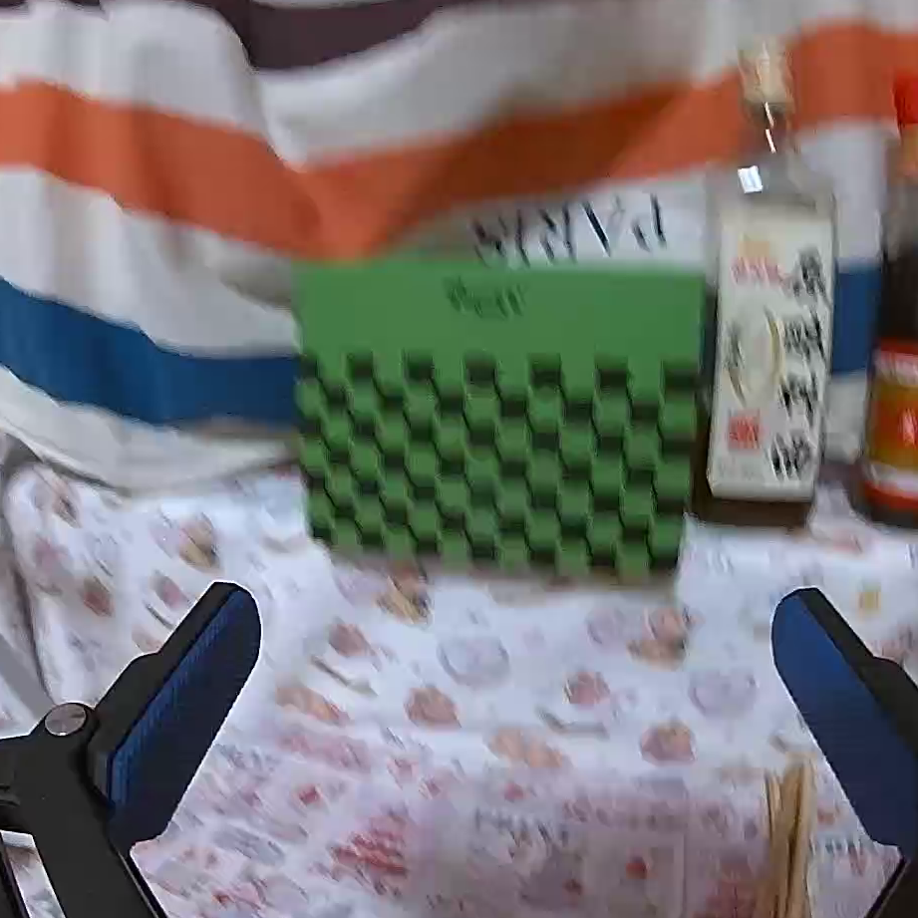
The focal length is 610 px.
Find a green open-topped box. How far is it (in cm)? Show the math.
Position in the image: (511, 419)
Edges: (298, 408), (695, 426)
Size in the image = sqrt((695 - 298)^2 + (426 - 408)^2) = 397 px
Physical size: about 17.2 cm
Depth = focal length * physical size / size in the image = 610 * 17.2 / 397 = 26.4 cm
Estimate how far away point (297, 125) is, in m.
0.314
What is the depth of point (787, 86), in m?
0.262
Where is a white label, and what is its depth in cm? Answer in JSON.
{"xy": [776, 257], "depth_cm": 26.9}
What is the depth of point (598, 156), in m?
0.351
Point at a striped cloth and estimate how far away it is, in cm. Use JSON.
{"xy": [228, 19], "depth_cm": 28.1}
